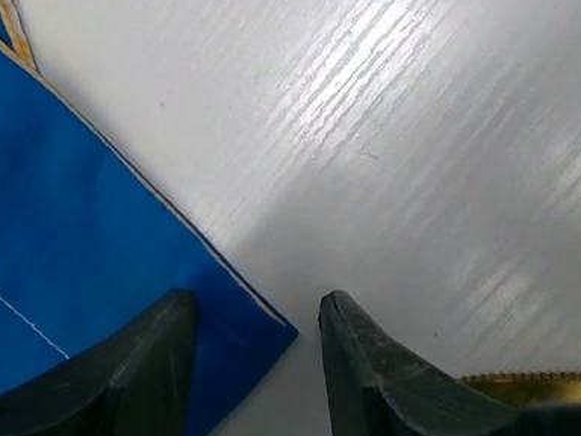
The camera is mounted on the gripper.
<question>I'd like the distance from the camera to the spot at [332, 196]. No need to be exact.</question>
<answer>15 centimetres</answer>
<question>The spot at [335, 244] is how far from the camera? No need to be exact.</question>
<answer>15 centimetres</answer>
<question>From where this photo was taken, how far away is the spot at [466, 138]? No need to be exact.</question>
<answer>15 centimetres</answer>
<question>What depth would a depth sensor at the camera report for the spot at [497, 389]? No need to be exact.</question>
<answer>14 centimetres</answer>
<question>How far is the spot at [218, 52] from me, looking through this camera? No need to be exact.</question>
<answer>15 centimetres</answer>
<question>What's the straight distance from the spot at [248, 333] over to the spot at [332, 196]? No need to be exact.</question>
<answer>4 centimetres</answer>
